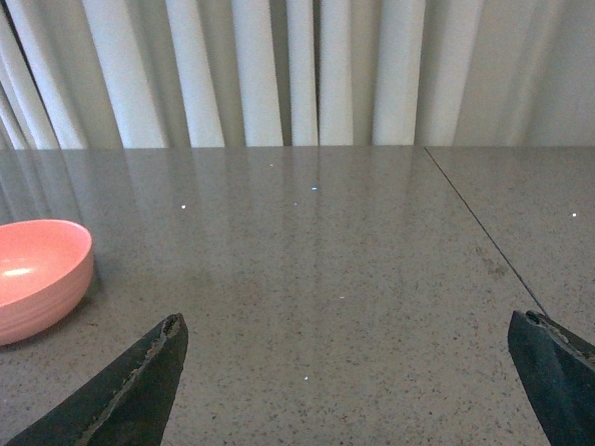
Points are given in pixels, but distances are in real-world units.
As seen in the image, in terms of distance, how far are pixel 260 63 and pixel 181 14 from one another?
13.5 centimetres

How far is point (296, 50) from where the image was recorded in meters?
0.62

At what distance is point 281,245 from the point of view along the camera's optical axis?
16.76 inches

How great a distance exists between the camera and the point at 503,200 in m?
0.51

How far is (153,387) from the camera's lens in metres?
0.08

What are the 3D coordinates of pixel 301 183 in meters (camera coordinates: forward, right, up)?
(0.570, 0.005, 0.056)

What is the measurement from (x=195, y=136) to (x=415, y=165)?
380 millimetres

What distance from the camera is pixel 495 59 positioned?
65.7 cm

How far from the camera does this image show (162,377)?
8.5 centimetres

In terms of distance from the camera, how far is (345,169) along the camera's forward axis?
0.61 meters

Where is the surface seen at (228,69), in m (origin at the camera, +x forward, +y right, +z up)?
(0.672, -0.114, 0.257)

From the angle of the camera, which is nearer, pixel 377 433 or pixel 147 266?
pixel 377 433

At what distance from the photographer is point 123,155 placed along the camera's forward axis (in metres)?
0.68

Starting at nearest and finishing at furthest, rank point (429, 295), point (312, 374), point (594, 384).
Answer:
point (594, 384), point (312, 374), point (429, 295)

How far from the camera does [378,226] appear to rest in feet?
1.50

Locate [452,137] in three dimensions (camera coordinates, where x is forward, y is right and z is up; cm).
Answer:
(71.6, 27.9, 15.4)

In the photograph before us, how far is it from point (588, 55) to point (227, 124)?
2.019 feet

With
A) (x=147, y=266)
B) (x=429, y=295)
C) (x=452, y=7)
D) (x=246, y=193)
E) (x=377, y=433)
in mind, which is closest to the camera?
(x=377, y=433)

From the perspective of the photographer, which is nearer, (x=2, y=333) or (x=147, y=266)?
(x=2, y=333)

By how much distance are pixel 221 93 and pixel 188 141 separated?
111mm

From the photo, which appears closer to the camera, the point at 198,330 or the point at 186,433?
the point at 186,433

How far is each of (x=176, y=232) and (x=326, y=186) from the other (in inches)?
8.50

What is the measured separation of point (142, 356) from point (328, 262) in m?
0.32
